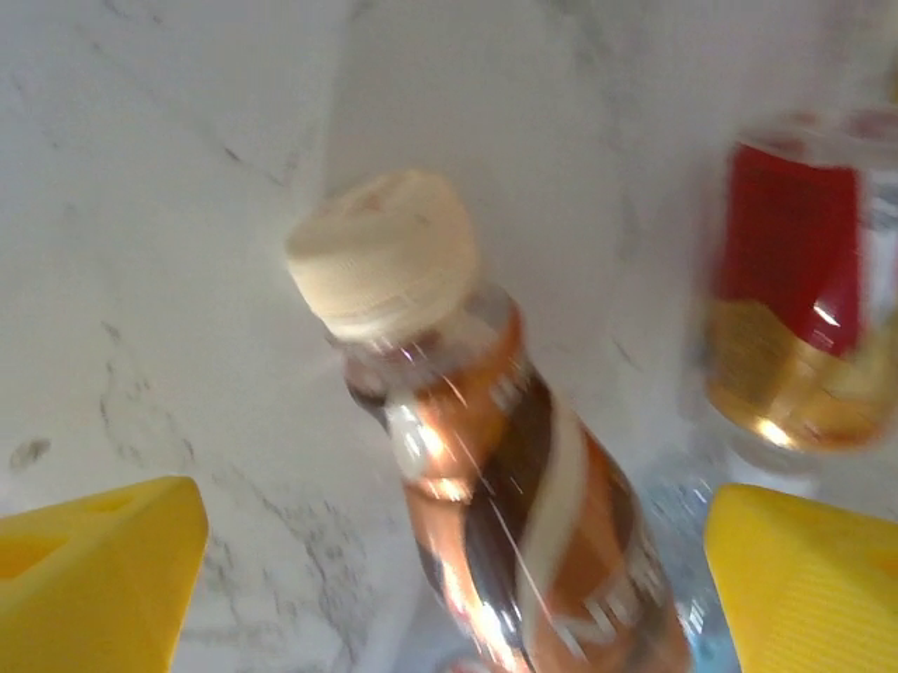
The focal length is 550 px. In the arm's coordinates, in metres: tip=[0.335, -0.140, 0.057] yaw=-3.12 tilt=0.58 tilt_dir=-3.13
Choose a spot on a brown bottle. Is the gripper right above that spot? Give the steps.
Brown bottle: pixel (521, 490)
Spot straight below the gripper: (425, 472)
Error right in the picture ≈ 0.016 m
Error up in the picture ≈ -0.005 m
Picture right, in the arm's axes = (cos(yaw), sin(yaw)) = (cos(-3.12), sin(-3.12)) = (-1.000, -0.022)
Picture up, in the arm's axes = (-sin(yaw), cos(yaw)) = (0.022, -1.000)
Move = error right × picture right + error up × picture up = 0.016 × (-1.000, -0.022) + (-0.005) × (0.022, -1.000) = (-0.016, 0.005) m
New position = tip + move = (0.335, -0.140) + (-0.016, 0.005) = (0.319, -0.135) m
Distance to move = √((-0.016)² + 0.005²) = 0.017 m
Lined up (within 0.02 m)? 0.017 < 0.02, so yes
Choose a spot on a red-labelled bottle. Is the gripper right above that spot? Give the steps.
Red-labelled bottle: pixel (793, 281)
Spot straight below the gripper: (425, 472)
Error right in the picture ≈ 0.114 m
Error up in the picture ≈ 0.013 m
Picture right, in the arm's axes = (cos(yaw), sin(yaw)) = (cos(-3.12), sin(-3.12)) = (-1.000, -0.022)
Picture up, in the arm's axes = (-sin(yaw), cos(yaw)) = (0.022, -1.000)
Move = error right × picture right + error up × picture up = 0.114 × (-1.000, -0.022) + 0.013 × (0.022, -1.000) = (-0.114, -0.016) m
New position = tip + move = (0.335, -0.140) + (-0.114, -0.016) = (0.221, -0.156) m
Distance to move = √((-0.114)² + (-0.016)²) = 0.115 m
Lined up (within 0.02 m)? 0.115 ≥ 0.02, so no
